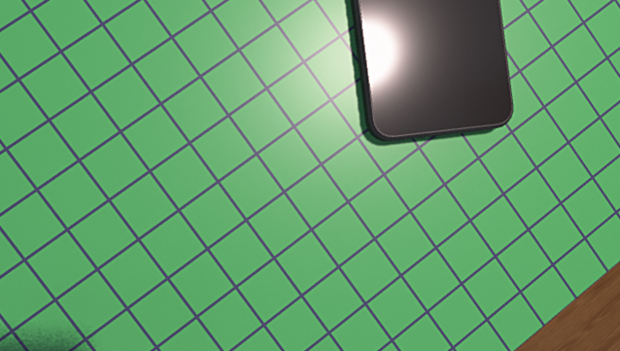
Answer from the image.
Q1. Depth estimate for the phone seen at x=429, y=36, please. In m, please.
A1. 0.222

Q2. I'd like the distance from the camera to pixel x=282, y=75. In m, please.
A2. 0.217

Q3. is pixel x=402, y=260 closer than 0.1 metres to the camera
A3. no

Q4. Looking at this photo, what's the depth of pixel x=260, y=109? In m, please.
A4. 0.215

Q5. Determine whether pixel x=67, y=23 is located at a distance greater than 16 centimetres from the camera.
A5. yes

